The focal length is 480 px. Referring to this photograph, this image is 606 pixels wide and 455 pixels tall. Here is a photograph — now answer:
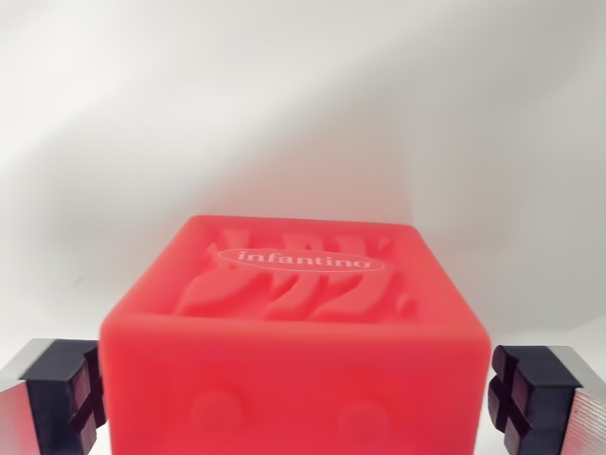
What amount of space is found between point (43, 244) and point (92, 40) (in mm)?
50

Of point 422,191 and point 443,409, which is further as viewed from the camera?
point 422,191

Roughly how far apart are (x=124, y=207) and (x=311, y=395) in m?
0.070

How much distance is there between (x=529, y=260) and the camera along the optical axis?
0.118 metres

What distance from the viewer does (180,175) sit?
0.112 m

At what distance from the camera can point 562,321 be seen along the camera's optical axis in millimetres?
122

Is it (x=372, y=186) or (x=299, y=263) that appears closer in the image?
(x=299, y=263)

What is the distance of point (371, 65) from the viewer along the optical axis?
10.5cm

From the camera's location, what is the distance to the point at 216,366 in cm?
6.8

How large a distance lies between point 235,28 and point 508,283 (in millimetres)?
88

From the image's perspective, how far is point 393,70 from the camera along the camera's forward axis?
105 millimetres

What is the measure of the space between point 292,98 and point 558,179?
64 millimetres

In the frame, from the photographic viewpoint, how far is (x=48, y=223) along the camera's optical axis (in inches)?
4.57

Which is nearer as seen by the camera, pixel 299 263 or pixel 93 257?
pixel 299 263

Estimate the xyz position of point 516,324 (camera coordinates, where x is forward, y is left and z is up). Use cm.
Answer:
(12.3, -5.3, -2.4)

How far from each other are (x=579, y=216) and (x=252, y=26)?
0.284 feet

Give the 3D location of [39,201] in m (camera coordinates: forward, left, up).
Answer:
(0.115, 0.064, 0.007)

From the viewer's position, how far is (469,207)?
11.4 centimetres

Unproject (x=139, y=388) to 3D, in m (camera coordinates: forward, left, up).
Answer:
(0.069, 0.024, -0.023)

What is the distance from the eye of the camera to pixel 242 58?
105 mm

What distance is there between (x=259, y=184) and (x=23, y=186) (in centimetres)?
5.6
